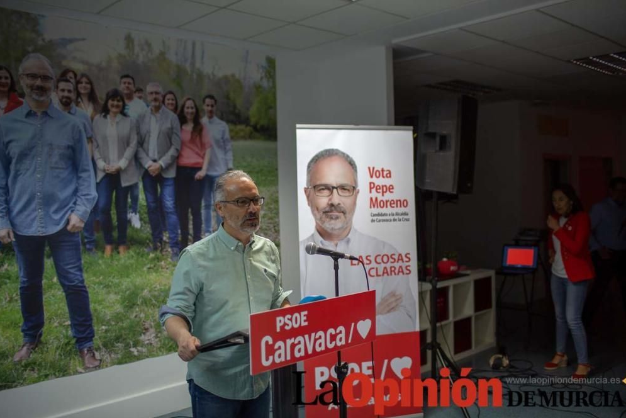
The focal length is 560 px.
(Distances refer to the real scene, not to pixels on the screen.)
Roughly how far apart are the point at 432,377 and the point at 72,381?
8.55ft

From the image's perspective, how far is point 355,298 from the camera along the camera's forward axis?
2.09 metres

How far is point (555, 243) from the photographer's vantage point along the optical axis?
15.6 feet

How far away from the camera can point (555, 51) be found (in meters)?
5.03

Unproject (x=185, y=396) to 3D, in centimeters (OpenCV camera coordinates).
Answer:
(-99, 146, 434)

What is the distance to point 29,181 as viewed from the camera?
3.57 m

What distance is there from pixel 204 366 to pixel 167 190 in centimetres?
249

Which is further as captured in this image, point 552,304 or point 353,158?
point 552,304

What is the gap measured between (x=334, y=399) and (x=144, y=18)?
289cm

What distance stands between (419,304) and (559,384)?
4.09 feet

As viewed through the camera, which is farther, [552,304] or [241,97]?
[552,304]

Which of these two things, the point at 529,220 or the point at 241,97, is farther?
the point at 529,220

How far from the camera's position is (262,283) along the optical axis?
7.34 ft

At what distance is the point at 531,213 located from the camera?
7.88m

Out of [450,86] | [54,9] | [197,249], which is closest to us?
[197,249]

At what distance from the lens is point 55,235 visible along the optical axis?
12.2 feet

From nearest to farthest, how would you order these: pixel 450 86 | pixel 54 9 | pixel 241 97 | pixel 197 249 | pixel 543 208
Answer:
pixel 197 249 < pixel 54 9 < pixel 241 97 < pixel 450 86 < pixel 543 208

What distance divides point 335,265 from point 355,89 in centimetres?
271

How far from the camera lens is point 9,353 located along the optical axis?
3.52 meters

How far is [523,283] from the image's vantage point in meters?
6.54

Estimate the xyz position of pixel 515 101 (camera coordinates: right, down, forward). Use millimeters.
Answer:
(2810, -1496, 7713)

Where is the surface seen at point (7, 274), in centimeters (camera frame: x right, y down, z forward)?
(-194, 42, 353)

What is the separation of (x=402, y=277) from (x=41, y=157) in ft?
8.40
